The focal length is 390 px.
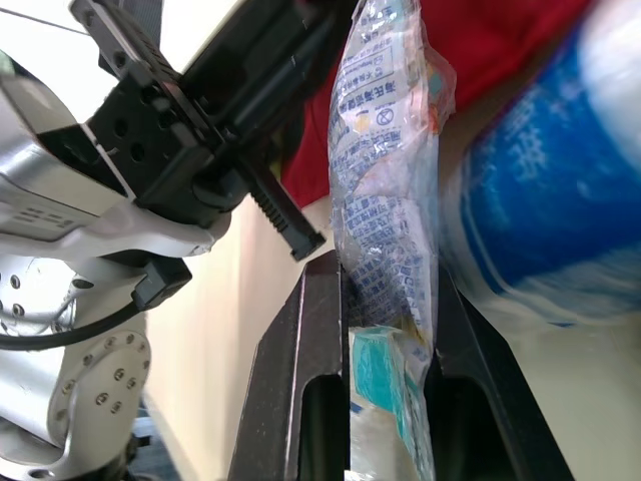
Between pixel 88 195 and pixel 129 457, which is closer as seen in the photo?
pixel 88 195

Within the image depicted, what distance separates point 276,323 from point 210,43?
9.8 cm

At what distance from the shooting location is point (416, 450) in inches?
2.65

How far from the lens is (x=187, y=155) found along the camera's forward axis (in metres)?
0.115

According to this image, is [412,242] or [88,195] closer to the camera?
[412,242]

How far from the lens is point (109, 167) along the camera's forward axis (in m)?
0.119

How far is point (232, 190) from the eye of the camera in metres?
0.138

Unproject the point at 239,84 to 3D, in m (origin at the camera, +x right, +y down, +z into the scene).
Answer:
(-0.026, -0.048, 0.122)

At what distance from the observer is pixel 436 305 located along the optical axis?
0.064 meters

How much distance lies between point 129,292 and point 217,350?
14.0 cm

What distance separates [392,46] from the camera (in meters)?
0.070

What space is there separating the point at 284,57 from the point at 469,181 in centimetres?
6.6

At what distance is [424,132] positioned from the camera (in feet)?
0.215

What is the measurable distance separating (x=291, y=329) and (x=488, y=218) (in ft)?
0.164

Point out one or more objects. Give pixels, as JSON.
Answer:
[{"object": "clear plastic packet", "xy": [386, 180]}]

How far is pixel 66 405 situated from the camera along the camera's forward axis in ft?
0.561

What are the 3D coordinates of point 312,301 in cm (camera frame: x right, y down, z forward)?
(-0.2, 1.1, 7.2)

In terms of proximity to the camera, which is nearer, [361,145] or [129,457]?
[361,145]
